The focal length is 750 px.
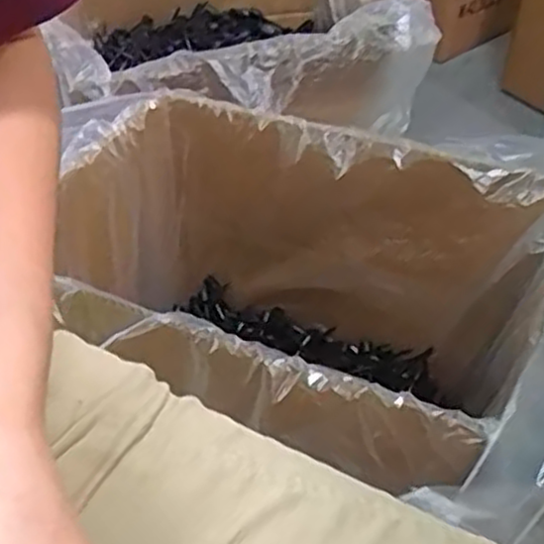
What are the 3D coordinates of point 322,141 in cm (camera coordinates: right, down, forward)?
(4.9, -12.7, 72.8)

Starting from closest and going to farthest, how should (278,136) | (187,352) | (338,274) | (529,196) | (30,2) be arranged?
1. (30,2)
2. (187,352)
3. (529,196)
4. (278,136)
5. (338,274)

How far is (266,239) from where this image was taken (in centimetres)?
86.3

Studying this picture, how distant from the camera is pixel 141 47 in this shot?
1144 millimetres

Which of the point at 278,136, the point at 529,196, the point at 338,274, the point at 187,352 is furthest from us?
the point at 338,274

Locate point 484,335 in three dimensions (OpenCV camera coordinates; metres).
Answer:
(0.212, 0.064, 0.751)

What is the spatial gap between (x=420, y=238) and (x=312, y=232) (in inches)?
5.39

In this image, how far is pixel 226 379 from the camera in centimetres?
51.4

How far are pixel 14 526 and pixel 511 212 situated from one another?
546mm

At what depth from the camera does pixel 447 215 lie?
2.255 ft

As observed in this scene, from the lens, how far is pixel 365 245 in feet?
2.570

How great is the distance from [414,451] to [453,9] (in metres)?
1.493

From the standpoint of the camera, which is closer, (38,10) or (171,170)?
(38,10)

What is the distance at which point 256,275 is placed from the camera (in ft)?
2.935

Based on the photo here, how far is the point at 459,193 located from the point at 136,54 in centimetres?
65.8

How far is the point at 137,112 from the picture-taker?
76.1cm

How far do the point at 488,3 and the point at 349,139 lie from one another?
111.6cm

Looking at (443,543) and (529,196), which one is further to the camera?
(529,196)

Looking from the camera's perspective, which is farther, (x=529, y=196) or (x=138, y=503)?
(x=529, y=196)

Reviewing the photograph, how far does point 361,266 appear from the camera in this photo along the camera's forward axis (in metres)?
0.804

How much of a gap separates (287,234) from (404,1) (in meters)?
0.332

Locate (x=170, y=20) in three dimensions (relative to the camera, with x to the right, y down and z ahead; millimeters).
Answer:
(-163, -406, 1211)

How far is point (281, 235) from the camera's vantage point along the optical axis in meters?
0.849
